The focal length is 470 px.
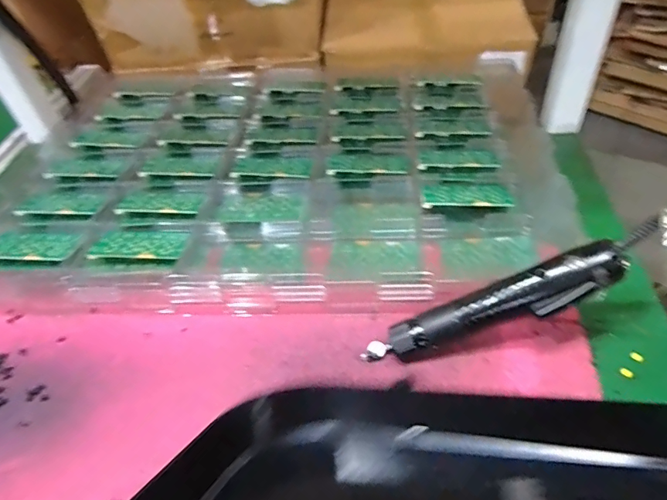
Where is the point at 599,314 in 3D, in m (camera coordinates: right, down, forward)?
(0.250, 0.061, 0.427)

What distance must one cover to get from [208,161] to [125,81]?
10.67 inches

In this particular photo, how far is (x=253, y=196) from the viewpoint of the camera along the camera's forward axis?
0.56 m

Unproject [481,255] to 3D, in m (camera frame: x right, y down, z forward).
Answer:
(0.153, 0.006, 0.474)

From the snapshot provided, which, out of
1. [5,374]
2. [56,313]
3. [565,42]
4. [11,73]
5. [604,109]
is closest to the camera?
[5,374]

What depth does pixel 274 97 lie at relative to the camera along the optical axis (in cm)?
71.4

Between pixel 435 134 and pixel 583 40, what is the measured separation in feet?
0.66

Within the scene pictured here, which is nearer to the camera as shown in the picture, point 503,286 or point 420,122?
point 503,286

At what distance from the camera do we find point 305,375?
0.41 metres

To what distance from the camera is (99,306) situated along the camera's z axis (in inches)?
19.08

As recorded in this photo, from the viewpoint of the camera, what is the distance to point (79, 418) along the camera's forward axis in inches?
16.11

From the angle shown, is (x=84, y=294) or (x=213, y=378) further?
(x=84, y=294)

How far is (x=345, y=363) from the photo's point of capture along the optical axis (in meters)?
0.42

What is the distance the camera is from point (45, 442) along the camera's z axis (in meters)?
0.40

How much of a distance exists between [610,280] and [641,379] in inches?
3.97

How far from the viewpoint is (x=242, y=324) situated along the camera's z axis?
455 millimetres

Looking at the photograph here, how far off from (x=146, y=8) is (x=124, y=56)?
0.13 metres

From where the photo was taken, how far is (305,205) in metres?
0.54

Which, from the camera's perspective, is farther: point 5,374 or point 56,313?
point 56,313

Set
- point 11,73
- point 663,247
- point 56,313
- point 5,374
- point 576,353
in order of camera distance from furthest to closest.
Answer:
point 11,73, point 56,313, point 5,374, point 576,353, point 663,247

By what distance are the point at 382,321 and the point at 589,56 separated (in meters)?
0.42

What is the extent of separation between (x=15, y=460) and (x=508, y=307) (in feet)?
1.36

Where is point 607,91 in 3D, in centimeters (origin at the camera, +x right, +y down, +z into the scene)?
(106.2, -61.2, 175.3)
